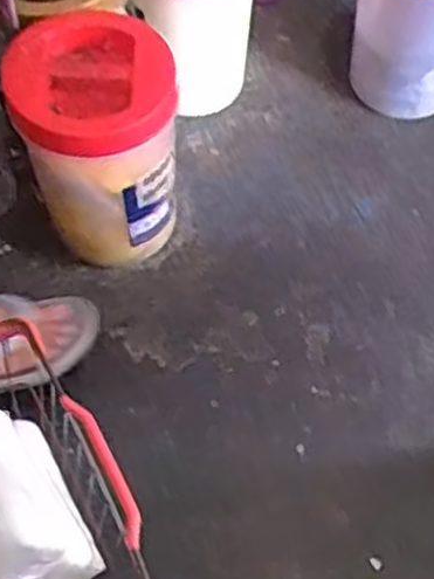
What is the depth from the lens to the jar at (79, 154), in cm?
93.0
